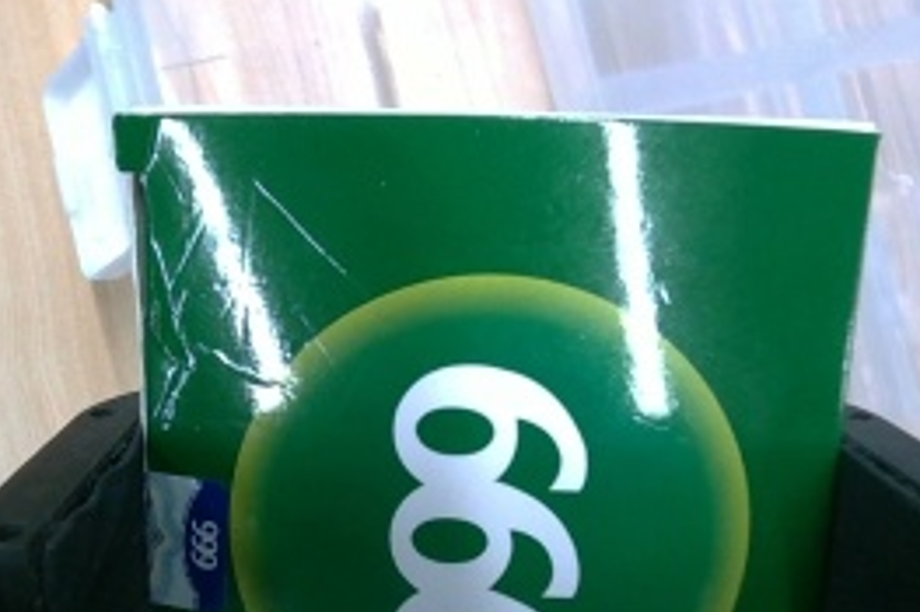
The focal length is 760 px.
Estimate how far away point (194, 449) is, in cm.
8.1
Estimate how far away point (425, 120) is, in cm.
7.4
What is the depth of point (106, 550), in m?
0.074
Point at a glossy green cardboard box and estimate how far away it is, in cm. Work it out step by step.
Pixel: (498, 316)
Endpoints: (148, 456), (834, 456)
Size in the image = 834 - 148 = 686 px
True size: about 7.2 cm
Depth = focal length * true size / size in the image = 760 * 7.2 / 686 = 8.0 cm
